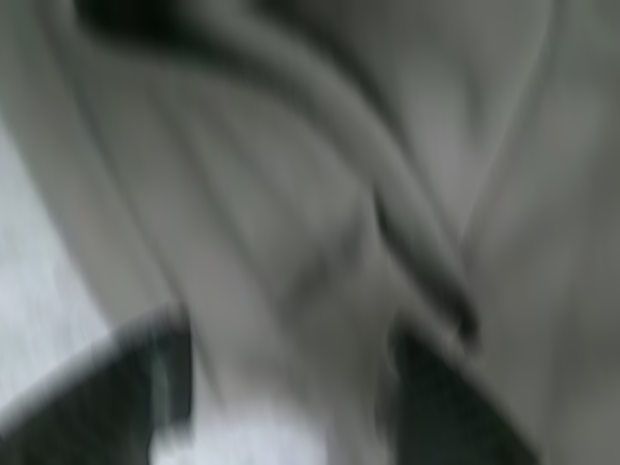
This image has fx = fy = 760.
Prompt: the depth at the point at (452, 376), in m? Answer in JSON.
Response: {"estimate_m": 0.118}

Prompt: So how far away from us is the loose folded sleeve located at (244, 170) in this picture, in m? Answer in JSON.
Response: {"estimate_m": 0.156}

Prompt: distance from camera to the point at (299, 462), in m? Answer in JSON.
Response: {"estimate_m": 0.209}

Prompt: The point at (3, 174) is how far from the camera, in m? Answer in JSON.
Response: {"estimate_m": 0.164}

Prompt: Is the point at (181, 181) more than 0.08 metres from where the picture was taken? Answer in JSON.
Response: {"estimate": true}

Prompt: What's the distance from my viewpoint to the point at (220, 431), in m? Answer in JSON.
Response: {"estimate_m": 0.204}

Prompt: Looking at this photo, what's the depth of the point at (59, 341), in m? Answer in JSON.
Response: {"estimate_m": 0.189}

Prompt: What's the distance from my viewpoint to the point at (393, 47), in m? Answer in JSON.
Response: {"estimate_m": 0.143}

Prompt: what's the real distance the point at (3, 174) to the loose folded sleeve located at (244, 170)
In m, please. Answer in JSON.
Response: {"estimate_m": 0.055}

